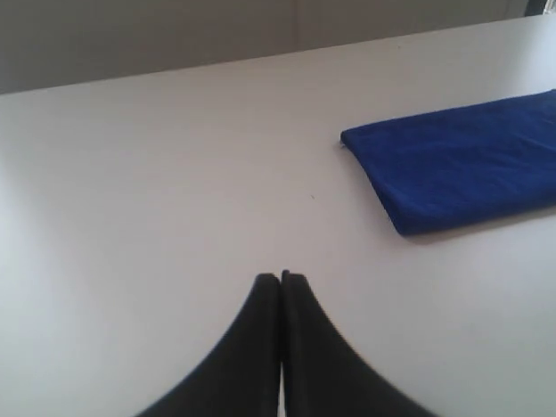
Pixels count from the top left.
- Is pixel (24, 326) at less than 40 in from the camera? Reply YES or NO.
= YES.
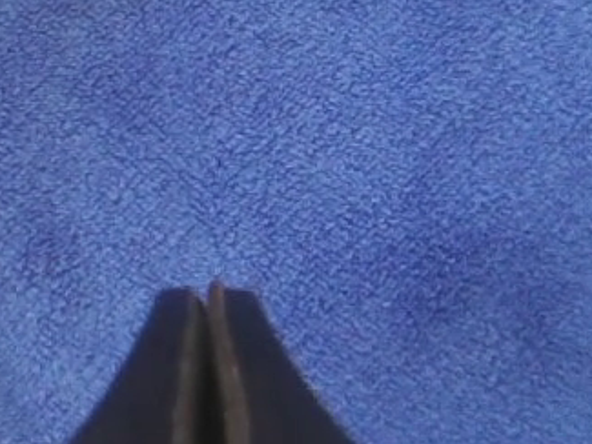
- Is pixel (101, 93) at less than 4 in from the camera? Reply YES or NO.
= NO.
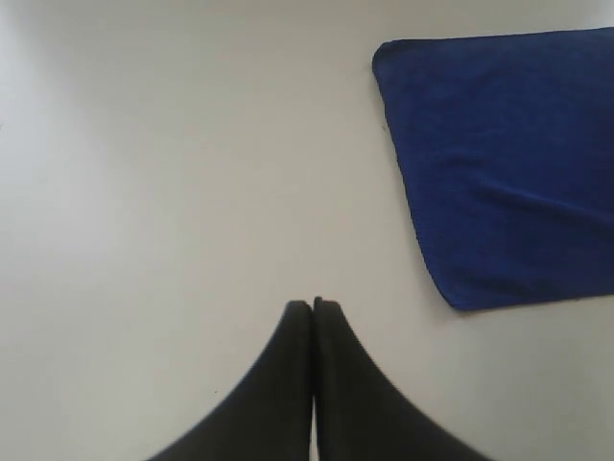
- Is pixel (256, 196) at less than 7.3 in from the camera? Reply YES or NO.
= NO.
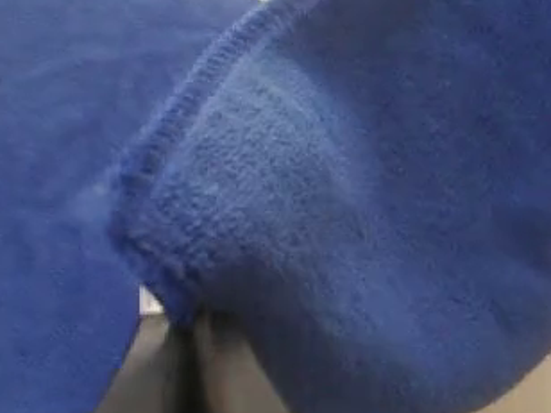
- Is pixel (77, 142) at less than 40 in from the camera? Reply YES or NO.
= YES.
